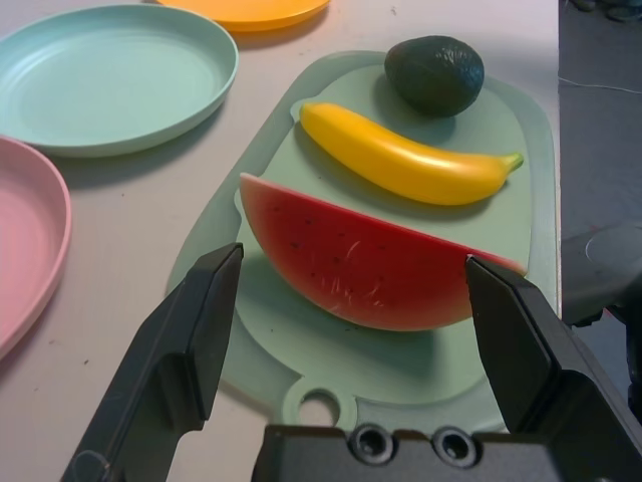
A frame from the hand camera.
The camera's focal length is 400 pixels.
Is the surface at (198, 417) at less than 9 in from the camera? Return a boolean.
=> True
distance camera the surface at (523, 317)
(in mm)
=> 91 mm.
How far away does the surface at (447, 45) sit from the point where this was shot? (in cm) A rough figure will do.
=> 29 cm.
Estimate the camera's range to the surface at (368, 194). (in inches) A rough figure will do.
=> 10 in.
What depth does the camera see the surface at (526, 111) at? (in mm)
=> 315 mm.
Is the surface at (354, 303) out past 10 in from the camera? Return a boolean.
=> False
